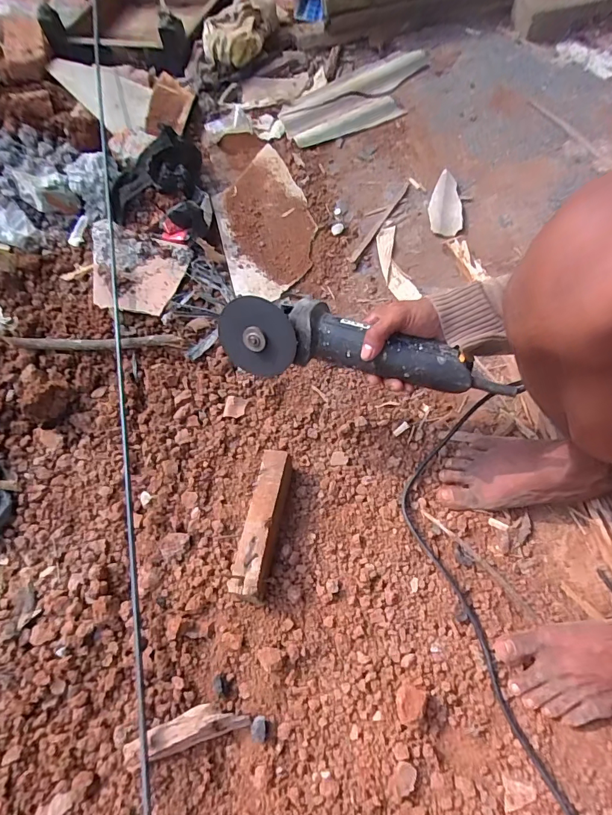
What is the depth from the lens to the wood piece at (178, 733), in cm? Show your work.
Opposite edges: (125, 765), (249, 716)
True size across the line of sight ≈ 14.8 cm
Size in pixels = √((249 − 125)² + (765 − 716)²) = 133 px
Focal length ≈ 430 px
Depth = focal length × true size / size in pixels = 430 × 14.8 / 133 = 47.8 cm
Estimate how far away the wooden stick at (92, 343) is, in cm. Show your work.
Opposite edges: (7, 344), (185, 342)
True size across the line of sight ≈ 29.0 cm
Size in pixels = √((185 − 7)² + (344 − 342)²) = 178 px
Depth = focal length × true size / size in pixels = 430 × 29.0 / 178 = 70.1 cm
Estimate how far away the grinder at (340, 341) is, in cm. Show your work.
Opposite edges: (230, 360), (523, 385)
True size across the line of sight ≈ 33.3 cm
Size in pixels = √((523 − 230)² + (385 − 360)²) = 294 px
Depth = focal length × true size / size in pixels = 430 × 33.3 / 294 = 48.7 cm
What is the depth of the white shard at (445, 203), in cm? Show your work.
Opposite edges: (443, 170), (454, 237)
True size across the line of sight ≈ 13.1 cm
Size in pixels = √((454 − 443)² + (237 − 170)²) = 68 px
Depth = focal length × true size / size in pixels = 430 × 13.1 / 68 = 82.8 cm
